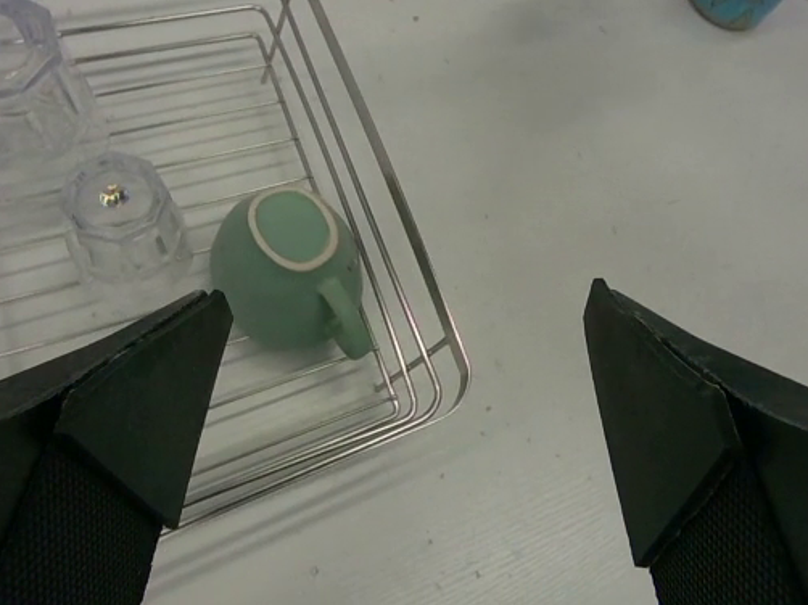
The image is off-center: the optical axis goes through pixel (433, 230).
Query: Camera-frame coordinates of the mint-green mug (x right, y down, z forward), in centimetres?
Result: (-7.3, 1.8, 31.2)
